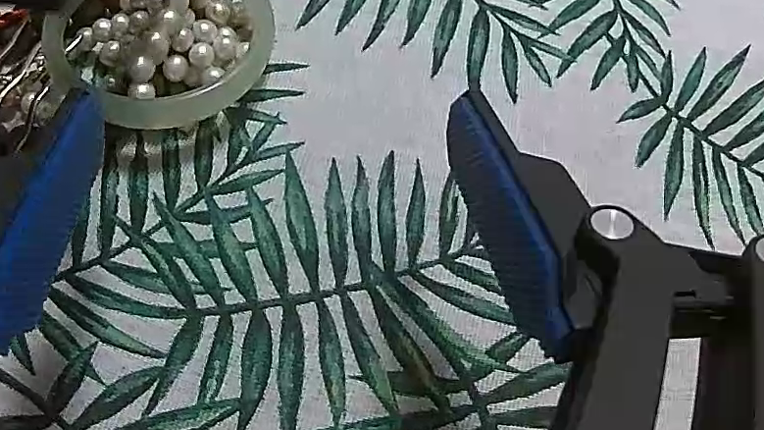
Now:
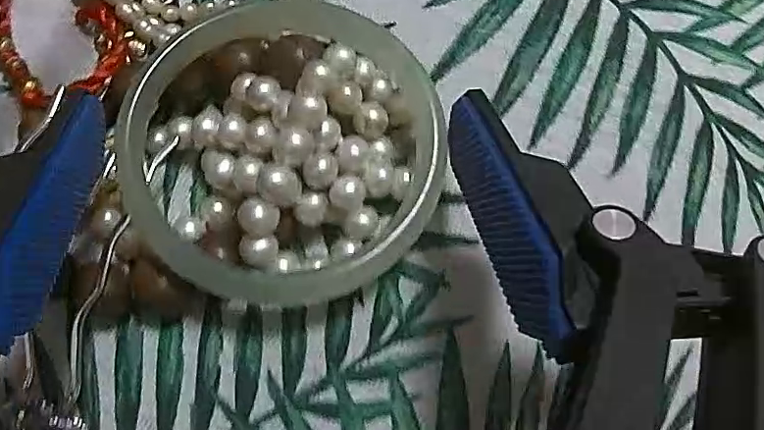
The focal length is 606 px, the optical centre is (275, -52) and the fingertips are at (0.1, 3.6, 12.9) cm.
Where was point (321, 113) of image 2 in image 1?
[183, 8]
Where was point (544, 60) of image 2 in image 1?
out of view
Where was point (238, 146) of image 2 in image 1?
[125, 33]
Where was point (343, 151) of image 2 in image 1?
[198, 28]
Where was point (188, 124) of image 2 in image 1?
[90, 29]
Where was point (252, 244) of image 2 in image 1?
[136, 88]
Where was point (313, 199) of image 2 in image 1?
[176, 60]
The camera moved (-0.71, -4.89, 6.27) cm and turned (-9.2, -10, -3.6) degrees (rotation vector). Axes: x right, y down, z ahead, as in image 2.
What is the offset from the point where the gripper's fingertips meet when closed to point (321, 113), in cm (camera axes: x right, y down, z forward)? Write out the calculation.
In image 1: (183, 8)
Lens distortion: small
With the camera's turn undone = (183, 8) rotated by (9.2, 10, 3.6) degrees = (289, -92)
Parallax in y = -92 - 113 = -205 px
Pixels from centre = -92 - (-52) = -40 px
Depth = (focal length * move down - pixels from centre * move ahead) / parallax = (606 * (-4.89) - (-40) * 6.27) / (-205) = (-2963.34 - (-250.8)) / (-205) = -2712.54 / (-205) = 13.2 cm
Right of the camera = (x - centre x) * depth / focal length = (321 - 275) * 13.2 / 606 = 1.0 cm
Down from the camera = (y - centre y) * depth / focal length = (113 - (-52)) * 13.2 / 606 = 3.6 cm
Offset = (right, down, depth) - fingertips = (1.0, 3.6, 13.2) - (0.1, 3.6, 12.9) = (0.9, 0.0, 0.3) cm
Between the fingers? yes
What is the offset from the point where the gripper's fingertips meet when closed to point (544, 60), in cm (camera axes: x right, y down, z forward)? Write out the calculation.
In image 1: out of view, so can't triangulate
Depth by eye: about 14.4 cm
Right of the camera: about 7.0 cm
Down from the camera: about 2.9 cm
Offset = (right, down, depth) - fingertips = (7.0, 2.9, 14.4) - (0.1, 3.6, 12.9) = (6.9, -0.7, 1.5) cm
Between the fingers? no
